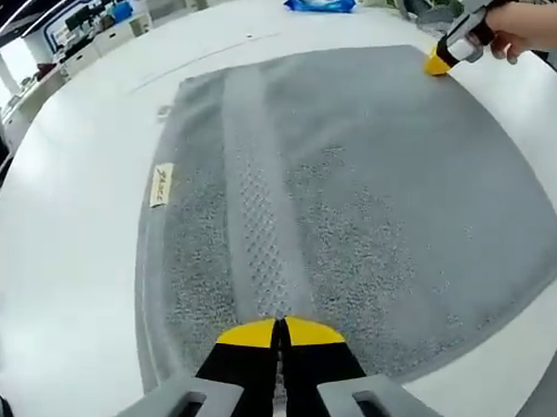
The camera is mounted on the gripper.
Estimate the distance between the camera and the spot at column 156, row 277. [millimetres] ~140 mm
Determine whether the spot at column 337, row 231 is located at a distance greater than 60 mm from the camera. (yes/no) yes
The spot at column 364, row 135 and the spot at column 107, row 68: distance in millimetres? ~692 mm
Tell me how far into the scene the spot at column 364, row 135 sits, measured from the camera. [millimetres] ~172 mm
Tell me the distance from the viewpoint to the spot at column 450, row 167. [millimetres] ~149 mm
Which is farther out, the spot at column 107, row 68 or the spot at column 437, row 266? the spot at column 107, row 68
